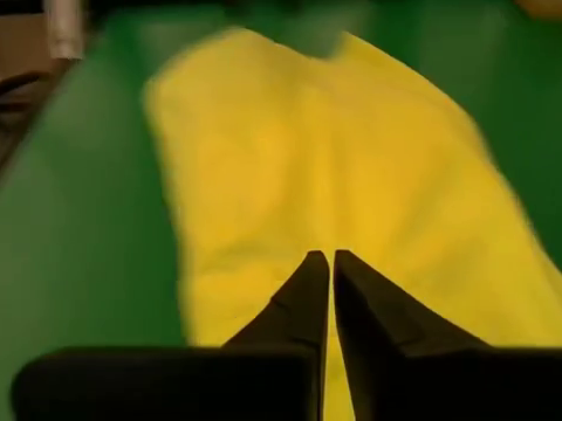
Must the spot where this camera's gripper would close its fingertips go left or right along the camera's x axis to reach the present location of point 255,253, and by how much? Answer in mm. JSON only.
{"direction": "left", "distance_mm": 29}

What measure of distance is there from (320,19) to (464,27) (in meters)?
0.15

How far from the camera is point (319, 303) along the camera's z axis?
7.3cm

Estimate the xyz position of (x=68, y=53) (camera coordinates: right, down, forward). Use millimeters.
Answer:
(-219, -162, 395)

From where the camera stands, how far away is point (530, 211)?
240 millimetres

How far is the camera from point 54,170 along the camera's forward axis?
306mm

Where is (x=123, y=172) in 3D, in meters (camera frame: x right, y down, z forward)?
(-0.122, -0.029, 0.297)

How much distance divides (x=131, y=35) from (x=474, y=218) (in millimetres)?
400

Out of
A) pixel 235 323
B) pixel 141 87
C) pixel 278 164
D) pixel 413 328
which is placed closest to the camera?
pixel 413 328

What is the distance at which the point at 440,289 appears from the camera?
0.20 meters

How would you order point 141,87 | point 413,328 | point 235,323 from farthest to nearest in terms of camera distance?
1. point 141,87
2. point 235,323
3. point 413,328

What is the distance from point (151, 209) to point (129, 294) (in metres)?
0.06

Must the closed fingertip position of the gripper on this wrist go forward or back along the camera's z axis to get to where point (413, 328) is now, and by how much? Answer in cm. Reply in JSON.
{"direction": "back", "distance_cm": 4.6}

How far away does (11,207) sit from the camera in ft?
0.94

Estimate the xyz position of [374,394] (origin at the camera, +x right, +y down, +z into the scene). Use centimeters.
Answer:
(1.7, 3.4, 6.9)

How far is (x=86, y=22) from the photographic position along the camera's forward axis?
0.43 meters

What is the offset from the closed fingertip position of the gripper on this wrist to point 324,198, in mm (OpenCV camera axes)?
(14, -26, 128)

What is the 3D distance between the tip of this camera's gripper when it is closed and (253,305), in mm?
108

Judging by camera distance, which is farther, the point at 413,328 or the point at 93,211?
the point at 93,211

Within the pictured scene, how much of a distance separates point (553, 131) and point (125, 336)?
328 millimetres

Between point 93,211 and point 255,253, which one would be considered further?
point 93,211

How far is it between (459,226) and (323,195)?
3.27 inches

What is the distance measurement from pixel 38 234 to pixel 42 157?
8.3 cm

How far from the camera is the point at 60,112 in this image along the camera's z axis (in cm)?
35.1

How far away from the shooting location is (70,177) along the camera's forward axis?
0.984 feet

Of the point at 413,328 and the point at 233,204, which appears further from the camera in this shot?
the point at 233,204

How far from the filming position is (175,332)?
0.21 metres
